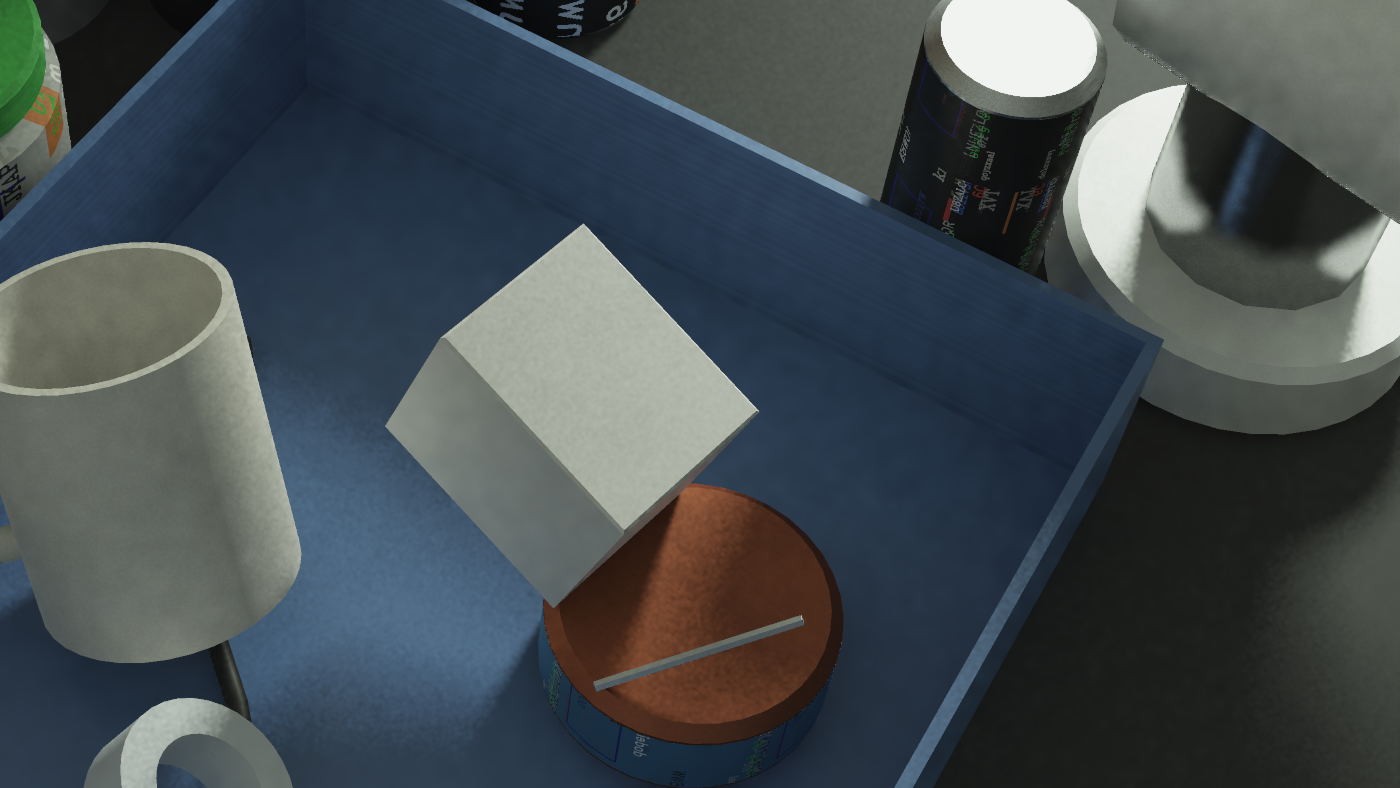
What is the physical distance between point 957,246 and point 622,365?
5.17 inches

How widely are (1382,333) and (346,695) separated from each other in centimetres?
34.2

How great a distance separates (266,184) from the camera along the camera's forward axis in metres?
0.812

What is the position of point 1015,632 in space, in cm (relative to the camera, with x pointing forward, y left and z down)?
(72.8, -9.2, 7.0)

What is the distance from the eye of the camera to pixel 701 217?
2.564ft

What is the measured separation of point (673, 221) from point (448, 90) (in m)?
0.085

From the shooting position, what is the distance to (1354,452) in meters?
0.800

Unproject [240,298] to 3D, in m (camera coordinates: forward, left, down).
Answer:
(0.783, 0.145, -0.030)

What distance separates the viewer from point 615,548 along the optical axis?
67.5cm

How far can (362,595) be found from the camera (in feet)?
2.380

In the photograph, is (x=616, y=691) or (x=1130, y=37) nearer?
(x=616, y=691)

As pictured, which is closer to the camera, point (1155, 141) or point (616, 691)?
point (616, 691)

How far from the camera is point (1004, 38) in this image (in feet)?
2.306

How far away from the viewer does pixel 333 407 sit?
2.503 ft

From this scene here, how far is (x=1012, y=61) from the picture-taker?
0.698m

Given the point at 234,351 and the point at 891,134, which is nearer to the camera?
the point at 234,351

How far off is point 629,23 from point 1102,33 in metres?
0.172
